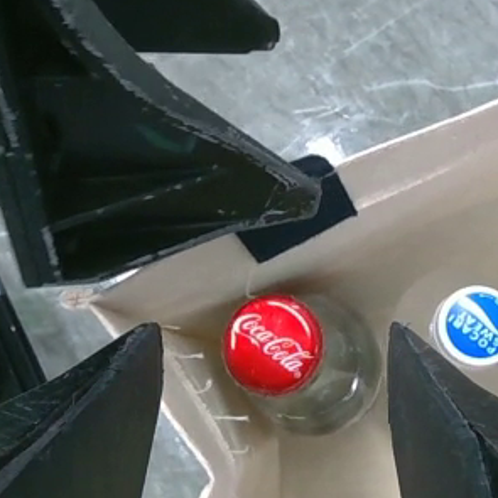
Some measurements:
[request] When shrinking the frame from the left edge only, which survives the crop longest, the blue cap seen at column 475, row 328 or the red Coca-Cola cap seen at column 272, row 345?
[reply] the blue cap
[request] Which side should I shove the blue cap seen at column 475, row 328 from, left or right, so it slides out of the frame across the more distant side edge?
[reply] right
